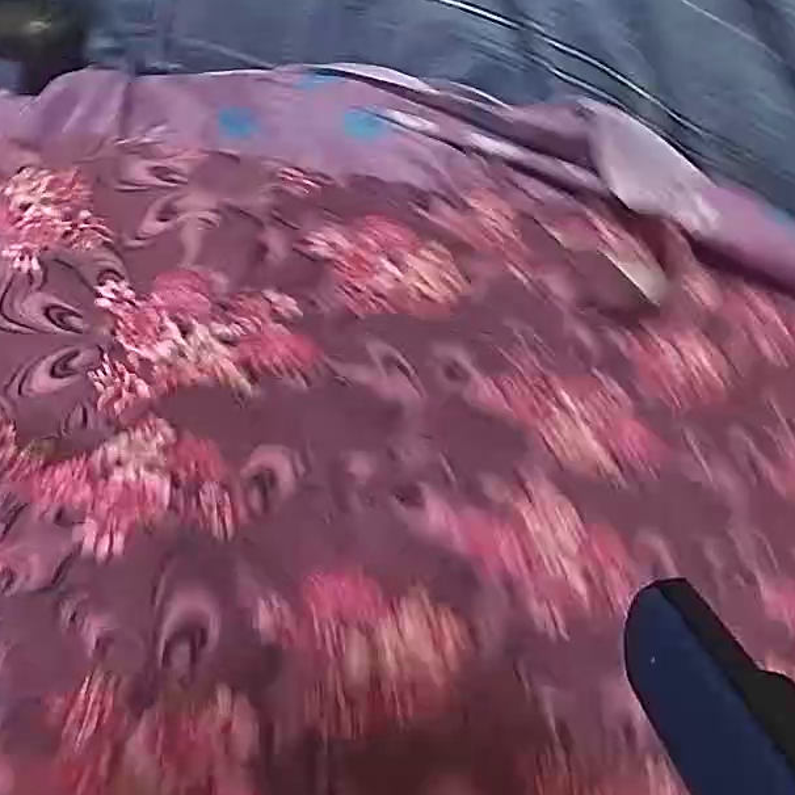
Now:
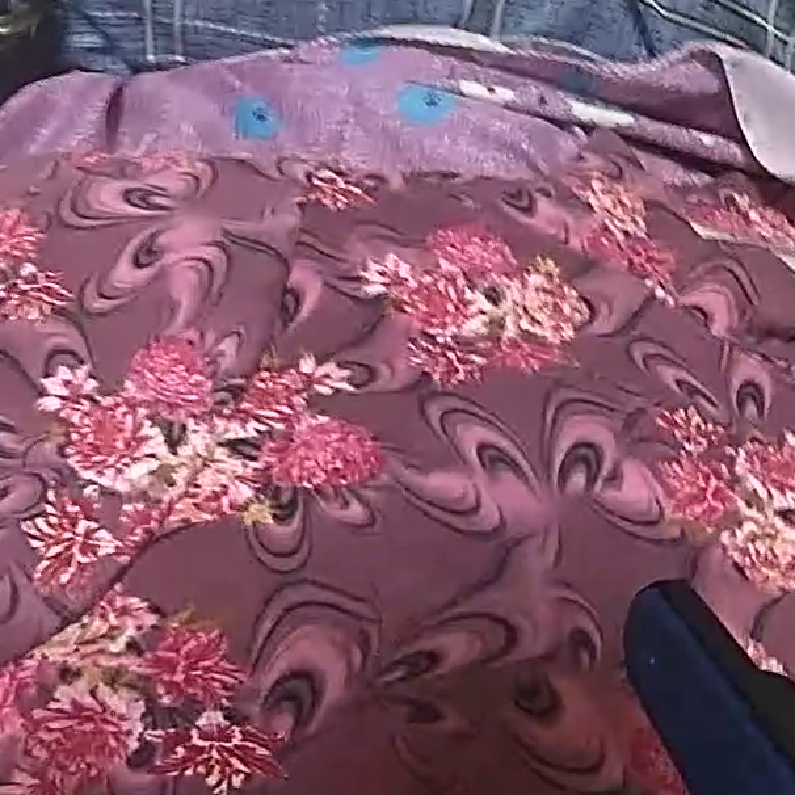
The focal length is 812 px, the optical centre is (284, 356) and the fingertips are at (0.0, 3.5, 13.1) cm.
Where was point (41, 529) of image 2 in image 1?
[100, 377]
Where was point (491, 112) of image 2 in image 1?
[413, 136]
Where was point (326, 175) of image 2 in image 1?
[288, 170]
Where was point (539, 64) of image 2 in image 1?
[452, 103]
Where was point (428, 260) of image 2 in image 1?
[357, 235]
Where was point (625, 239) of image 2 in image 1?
[500, 237]
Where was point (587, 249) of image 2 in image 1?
[471, 242]
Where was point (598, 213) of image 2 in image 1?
[483, 217]
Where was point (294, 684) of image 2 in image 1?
[261, 475]
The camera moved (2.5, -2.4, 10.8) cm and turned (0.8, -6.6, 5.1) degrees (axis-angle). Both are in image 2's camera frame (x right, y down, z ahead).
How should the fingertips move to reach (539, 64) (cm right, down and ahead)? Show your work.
Match in image 1: (452, 103)
Lens distortion: too large to triangulate
Estimated depth ≈ 30.6 cm
Right of the camera ≈ 10.5 cm
Down from the camera ≈ -12.0 cm
Offset = (right, down, depth) - fingertips = (10.5, -12.0, 30.6) - (0.0, 3.5, 13.1) = (10.5, -15.5, 17.5) cm
Between the fingers? no
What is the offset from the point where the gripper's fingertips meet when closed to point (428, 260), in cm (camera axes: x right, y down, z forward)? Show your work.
Match in image 1: (357, 235)
Lens distortion: small
Corrected for the turn = (357, 235) rotated by (-0.8, 6.6, -5.1) degrees = (442, 234)
Parallax in y = 234 - 260 = -26 px
Pixels from centre = 234 - 356 = -122 px
Depth = (focal length × move down - pixels from centre × move ahead) / parallax = (812 × (-2.4) - (-122) × 10.8) / (-26) = (-1948.8 - (-1317.6)) / (-26) = -631.2 / (-26) = 24.3 cm
Right of the camera = (x - centre x) × depth / focal length = (428 - 284) × 24.3 / 812 = 4.3 cm
Down from the camera = (y - centre y) × depth / focal length = (260 - 356) × 24.3 / 812 = -2.9 cm
Offset = (right, down, depth) - fingertips = (4.3, -2.9, 24.3) - (0.0, 3.5, 13.1) = (4.3, -6.4, 11.2) cm
Between the fingers? no
